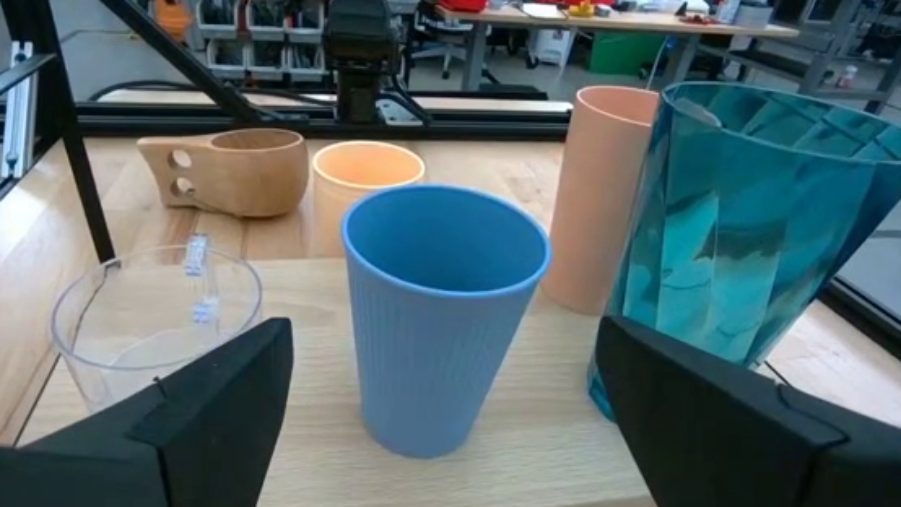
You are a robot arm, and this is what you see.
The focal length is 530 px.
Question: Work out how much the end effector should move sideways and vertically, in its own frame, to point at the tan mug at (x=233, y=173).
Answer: Left by 152 mm and down by 45 mm

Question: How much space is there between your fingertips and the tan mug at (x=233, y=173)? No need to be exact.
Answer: 391 mm

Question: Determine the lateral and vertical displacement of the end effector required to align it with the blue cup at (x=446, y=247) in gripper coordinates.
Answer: Right by 14 mm and down by 32 mm

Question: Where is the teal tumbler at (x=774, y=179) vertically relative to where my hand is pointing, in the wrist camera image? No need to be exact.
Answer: Up by 16 mm

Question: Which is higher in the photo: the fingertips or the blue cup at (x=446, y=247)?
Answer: The blue cup at (x=446, y=247)

